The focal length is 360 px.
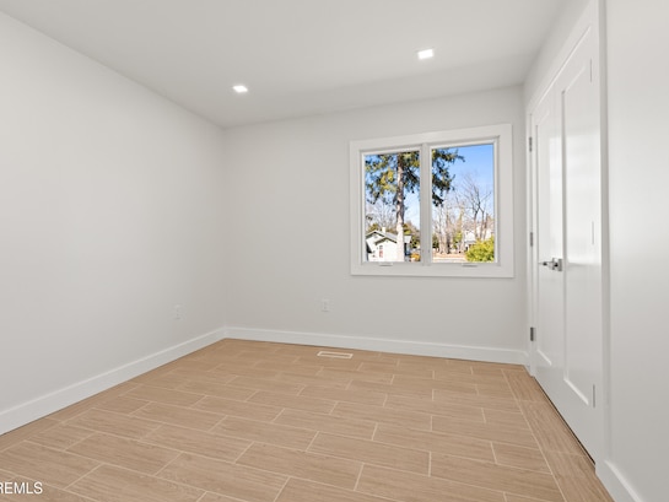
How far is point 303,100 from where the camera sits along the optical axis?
3508 mm

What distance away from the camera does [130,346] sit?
293 centimetres

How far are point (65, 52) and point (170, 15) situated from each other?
0.91 meters

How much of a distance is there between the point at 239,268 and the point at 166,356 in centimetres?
129

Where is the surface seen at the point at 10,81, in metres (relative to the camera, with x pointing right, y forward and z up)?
(-1.99, 2.07, 1.04)

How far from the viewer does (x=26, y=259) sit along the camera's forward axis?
2146 millimetres

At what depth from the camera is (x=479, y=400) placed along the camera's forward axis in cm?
255

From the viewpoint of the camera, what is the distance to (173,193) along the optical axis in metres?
3.44

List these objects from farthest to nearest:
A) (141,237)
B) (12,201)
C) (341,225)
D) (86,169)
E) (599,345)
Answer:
(341,225), (141,237), (86,169), (12,201), (599,345)

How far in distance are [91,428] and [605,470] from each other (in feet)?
8.75

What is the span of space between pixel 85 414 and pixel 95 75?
96.8 inches

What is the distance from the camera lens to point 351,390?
8.82ft

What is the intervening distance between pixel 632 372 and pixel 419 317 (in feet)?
7.12

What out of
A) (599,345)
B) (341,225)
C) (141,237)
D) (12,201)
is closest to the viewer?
(599,345)

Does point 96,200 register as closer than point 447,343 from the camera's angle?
Yes

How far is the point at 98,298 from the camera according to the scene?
2.64 meters

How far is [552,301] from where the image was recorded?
248 cm

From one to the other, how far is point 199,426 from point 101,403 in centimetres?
87

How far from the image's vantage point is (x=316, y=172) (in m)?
3.91

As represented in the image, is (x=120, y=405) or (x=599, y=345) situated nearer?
(x=599, y=345)

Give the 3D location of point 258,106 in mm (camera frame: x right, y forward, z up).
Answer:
(-792, 3626, 1490)

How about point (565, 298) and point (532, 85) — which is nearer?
point (565, 298)

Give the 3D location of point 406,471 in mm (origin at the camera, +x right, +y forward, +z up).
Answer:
(337, 1713, -1044)
